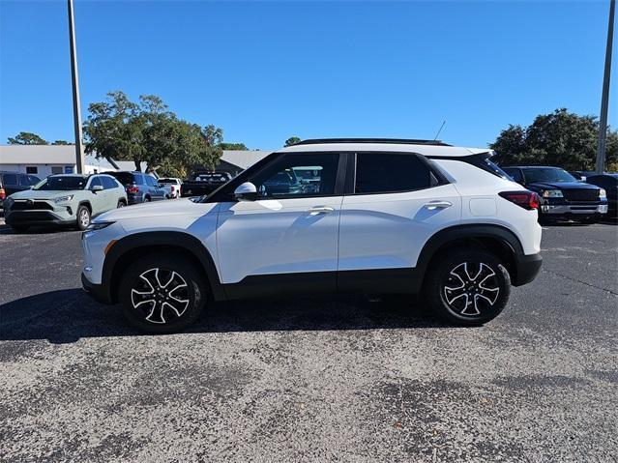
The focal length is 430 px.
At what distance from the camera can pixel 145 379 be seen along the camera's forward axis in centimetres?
333

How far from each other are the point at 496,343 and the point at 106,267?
3.71 m

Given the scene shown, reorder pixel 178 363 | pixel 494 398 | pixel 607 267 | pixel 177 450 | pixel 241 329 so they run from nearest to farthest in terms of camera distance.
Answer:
pixel 177 450, pixel 494 398, pixel 178 363, pixel 241 329, pixel 607 267

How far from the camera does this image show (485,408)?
2.92 metres

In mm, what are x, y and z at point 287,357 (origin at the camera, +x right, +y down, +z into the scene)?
(-185, 1088, 3715)

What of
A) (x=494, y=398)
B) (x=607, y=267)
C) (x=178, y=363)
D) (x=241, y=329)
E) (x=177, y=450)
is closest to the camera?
(x=177, y=450)

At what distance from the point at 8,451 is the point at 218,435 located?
1.19m

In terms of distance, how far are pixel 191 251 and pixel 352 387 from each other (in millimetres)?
1962

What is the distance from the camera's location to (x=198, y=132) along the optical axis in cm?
5101

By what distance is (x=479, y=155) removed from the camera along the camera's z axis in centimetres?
442

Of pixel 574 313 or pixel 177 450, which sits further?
pixel 574 313

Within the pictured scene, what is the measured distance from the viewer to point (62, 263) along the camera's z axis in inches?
296

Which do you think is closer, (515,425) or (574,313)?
(515,425)

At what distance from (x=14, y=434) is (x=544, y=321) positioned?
4.72 meters

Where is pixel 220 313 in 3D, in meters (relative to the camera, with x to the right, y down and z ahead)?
(-1.00, 0.92, 4.80)

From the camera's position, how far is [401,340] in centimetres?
404

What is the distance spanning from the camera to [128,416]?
9.34 feet

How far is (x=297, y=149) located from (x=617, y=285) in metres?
4.92

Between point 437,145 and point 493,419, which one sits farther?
point 437,145

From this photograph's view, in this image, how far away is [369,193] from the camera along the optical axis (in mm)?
4200

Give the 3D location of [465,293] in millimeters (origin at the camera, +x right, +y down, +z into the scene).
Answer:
(1579, 624, 4330)

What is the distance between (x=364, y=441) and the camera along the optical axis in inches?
101

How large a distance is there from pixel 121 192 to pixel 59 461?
42.1 ft
